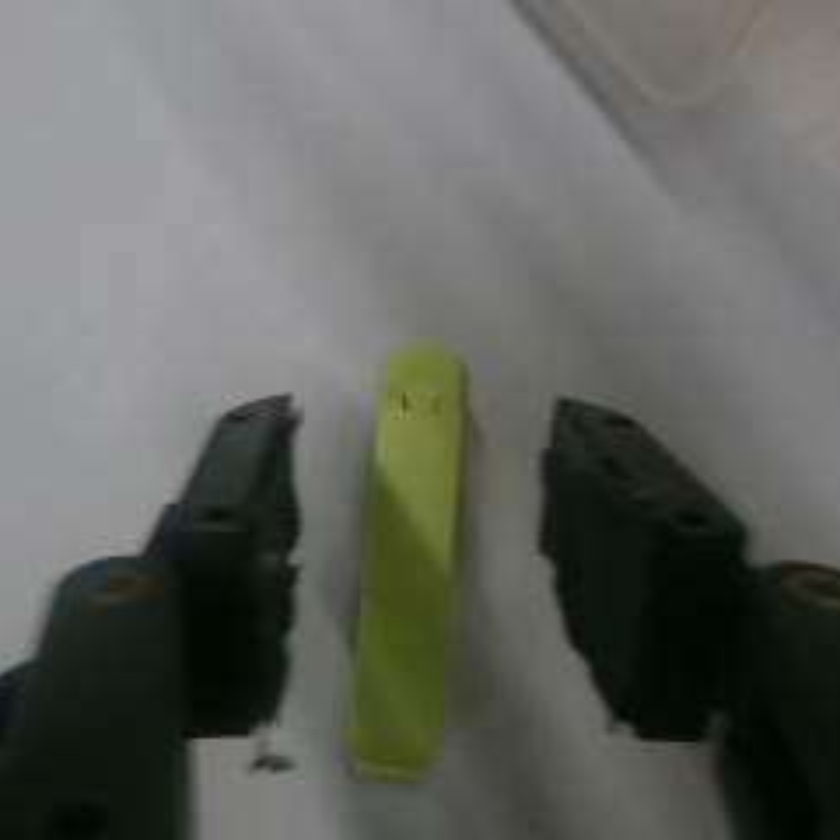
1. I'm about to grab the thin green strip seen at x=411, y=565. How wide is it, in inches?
I'd put it at 0.5 inches.
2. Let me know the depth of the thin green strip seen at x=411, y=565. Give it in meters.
Approximately 0.116 meters.
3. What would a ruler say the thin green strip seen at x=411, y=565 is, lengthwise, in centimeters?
It's 6.7 centimeters long.
